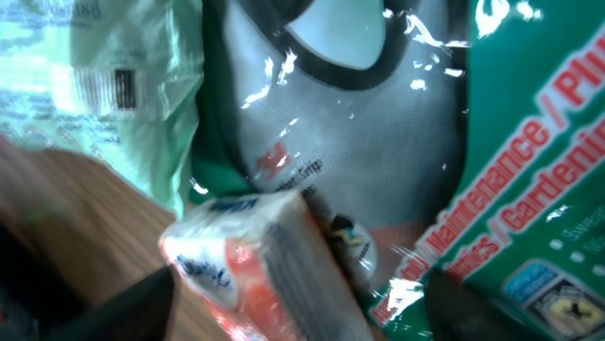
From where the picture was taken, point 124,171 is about 3.5 inches away.
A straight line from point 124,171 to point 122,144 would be 0.4 inches long.
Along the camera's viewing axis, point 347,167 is 3.4 inches out.
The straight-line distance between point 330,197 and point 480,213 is 1.6 inches.
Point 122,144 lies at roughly 3.3 inches from the camera.
